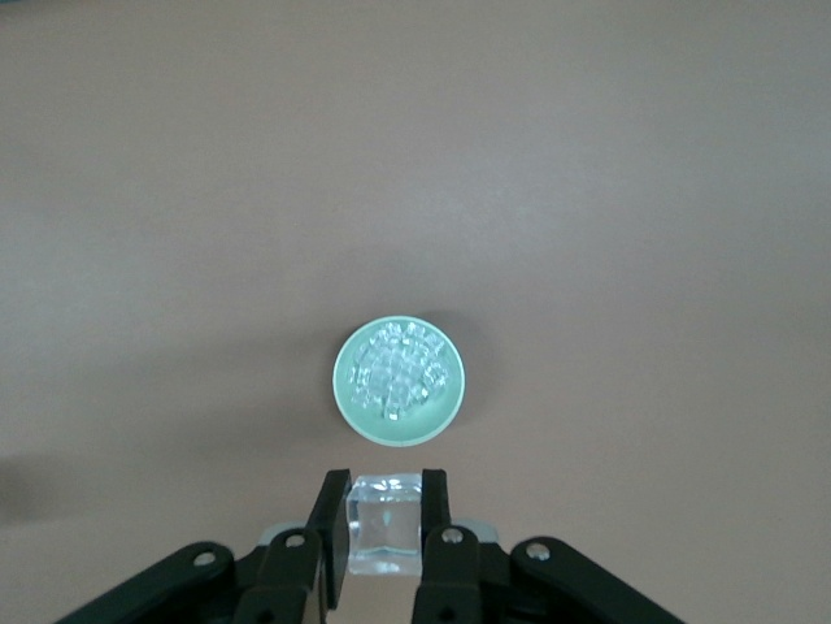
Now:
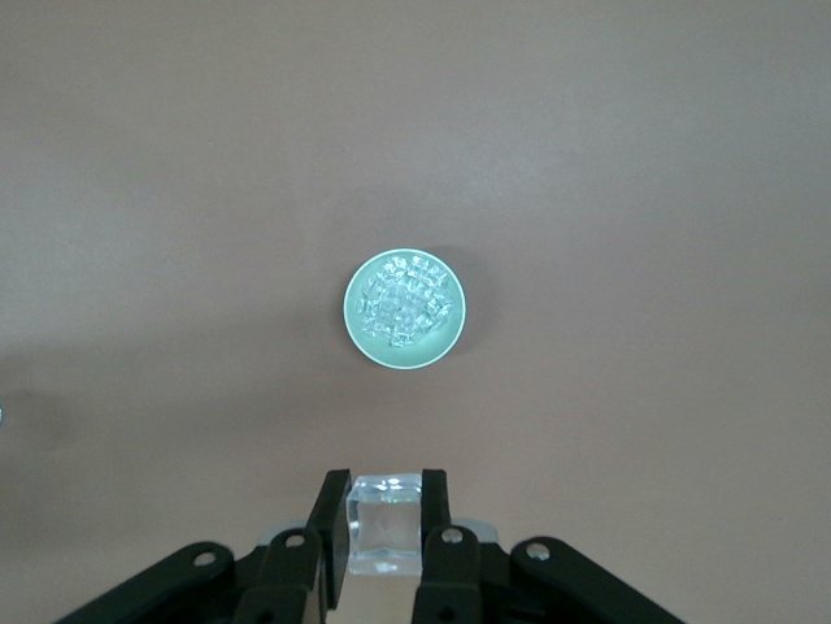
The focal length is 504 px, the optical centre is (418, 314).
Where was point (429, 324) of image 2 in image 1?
[424, 395]
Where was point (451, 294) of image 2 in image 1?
[448, 363]
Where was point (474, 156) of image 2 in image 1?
[474, 216]
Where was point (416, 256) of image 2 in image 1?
[411, 323]
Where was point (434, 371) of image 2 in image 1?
[430, 442]
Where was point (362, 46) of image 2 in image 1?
[357, 102]
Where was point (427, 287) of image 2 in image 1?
[423, 356]
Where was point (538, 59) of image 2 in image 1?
[540, 117]
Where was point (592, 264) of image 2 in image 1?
[599, 330]
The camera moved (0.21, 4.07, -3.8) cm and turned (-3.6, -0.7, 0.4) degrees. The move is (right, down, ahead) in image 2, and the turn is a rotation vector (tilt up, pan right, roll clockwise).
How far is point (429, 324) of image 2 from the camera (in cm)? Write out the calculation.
Same point in image 1: (424, 395)
Lens distortion: small
Without the rotation = (424, 395) rotated by (3.6, 0.7, -0.4) degrees = (431, 363)
Shift in y = 363 - 324 = 39 px
Pixels from centre = 363 - 314 = 49 px
Depth = (focal length * move down - pixels from centre * move ahead) / shift = (504 * 4.07 - 49 * (-3.8)) / 39 = (2051.28 - (-186.2)) / 39 = 2237.48 / 39 = 57.4 cm
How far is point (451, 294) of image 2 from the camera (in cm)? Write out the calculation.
Same point in image 1: (448, 363)
Lens distortion: small
Without the rotation = (448, 363) rotated by (3.6, 0.7, -0.4) degrees = (454, 331)
Shift in y = 331 - 294 = 37 px
Pixels from centre = 331 - 314 = 17 px
Depth = (focal length * move down - pixels from centre * move ahead) / shift = (504 * 4.07 - 17 * (-3.8)) / 37 = (2051.28 - (-64.6)) / 37 = 2115.88 / 37 = 57.2 cm
